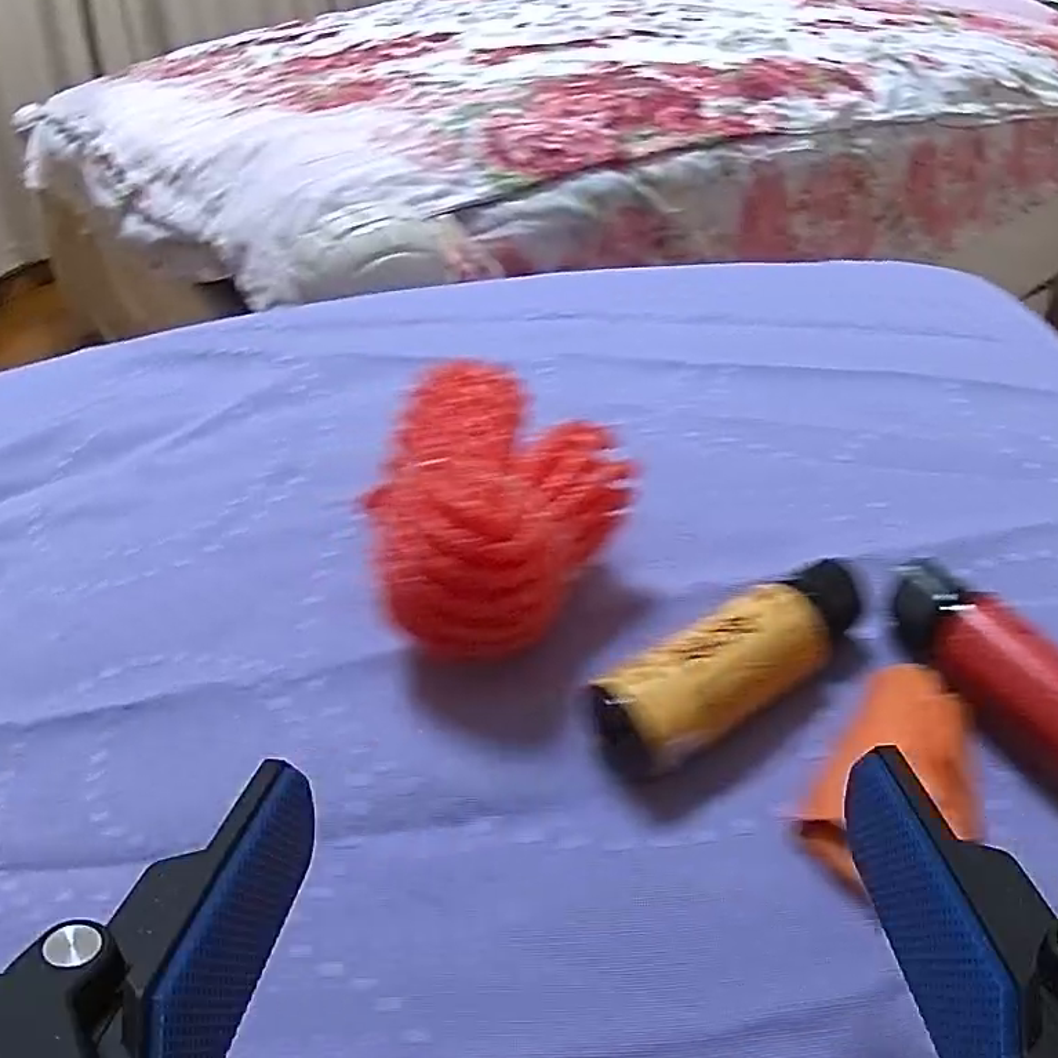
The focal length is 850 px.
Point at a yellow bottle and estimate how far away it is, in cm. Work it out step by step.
Pixel: (723, 666)
Edge pixels: (702, 619), (758, 711)
Size in pixels = √((758 - 702)² + (711 - 619)²) = 108 px
Actual size ≈ 2.3 cm
Depth = focal length · actual size / size in pixels = 850 · 2.3 / 108 = 18.1 cm
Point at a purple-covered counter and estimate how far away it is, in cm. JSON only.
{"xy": [14, 730], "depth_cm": 19.0}
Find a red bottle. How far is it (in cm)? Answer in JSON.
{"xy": [1026, 683], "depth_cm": 16.5}
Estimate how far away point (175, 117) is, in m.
0.765
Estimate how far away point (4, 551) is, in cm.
24.7
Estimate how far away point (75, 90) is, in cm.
129.8
